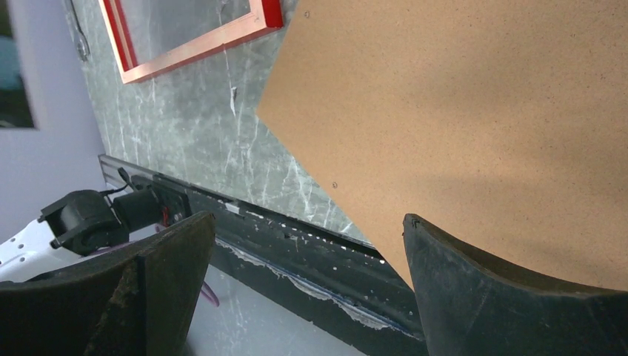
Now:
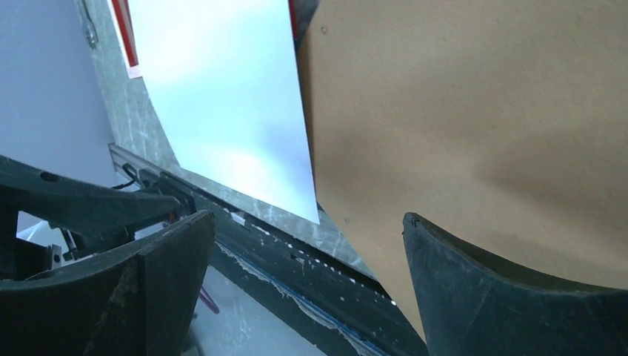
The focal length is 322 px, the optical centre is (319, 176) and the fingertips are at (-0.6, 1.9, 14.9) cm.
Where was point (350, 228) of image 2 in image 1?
[338, 192]
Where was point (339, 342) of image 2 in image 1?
[334, 312]
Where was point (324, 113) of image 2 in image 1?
[309, 87]
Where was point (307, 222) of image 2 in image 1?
[299, 198]
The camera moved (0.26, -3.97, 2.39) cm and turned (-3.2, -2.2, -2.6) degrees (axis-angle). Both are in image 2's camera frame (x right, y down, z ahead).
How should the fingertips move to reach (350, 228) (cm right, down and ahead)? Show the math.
Match in image 1: (338, 192)
Lens distortion: small
With the camera's turn undone = (338, 192) rotated by (3.2, 2.2, 2.6) degrees = (350, 175)
Disparity in y = 175 - 228 = -53 px
Pixels from centre = 175 - 176 = -1 px
Depth = (focal length * move down - pixels from centre * move ahead) / disparity = (322 * (-3.97) - (-1) * 2.39) / (-53) = (-1278.34 - (-2.39)) / (-53) = -1275.95 / (-53) = 24.1 cm
Right of the camera = (x - centre x) * depth / focal length = (350 - 319) * 24.1 / 322 = 2.3 cm
Down from the camera = (y - centre y) * depth / focal length = (228 - 176) * 24.1 / 322 = 3.9 cm
Offset = (right, down, depth) - fingertips = (2.3, 3.9, 24.1) - (-0.6, 1.9, 14.9) = (2.9, 2.0, 9.2) cm
Is that point where the fingertips would close? no
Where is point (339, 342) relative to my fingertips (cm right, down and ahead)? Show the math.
Match in image 1: (334, 312)
Lens distortion: small
With the camera's turn undone = (334, 312) rotated by (3.2, 2.2, 2.6) degrees = (340, 292)
Disparity in y = 292 - 342 = -50 px
Pixels from centre = 292 - 176 = 116 px
Depth = (focal length * move down - pixels from centre * move ahead) / disparity = (322 * (-3.97) - 116 * 2.39) / (-50) = (-1278.34 - 277.24) / (-50) = -1555.58 / (-50) = 31.1 cm
Right of the camera = (x - centre x) * depth / focal length = (339 - 319) * 31.1 / 322 = 1.9 cm
Down from the camera = (y - centre y) * depth / focal length = (342 - 176) * 31.1 / 322 = 16.0 cm
Offset = (right, down, depth) - fingertips = (1.9, 16.0, 31.1) - (-0.6, 1.9, 14.9) = (2.5, 14.1, 16.2) cm
Is that point where the fingertips would close? no
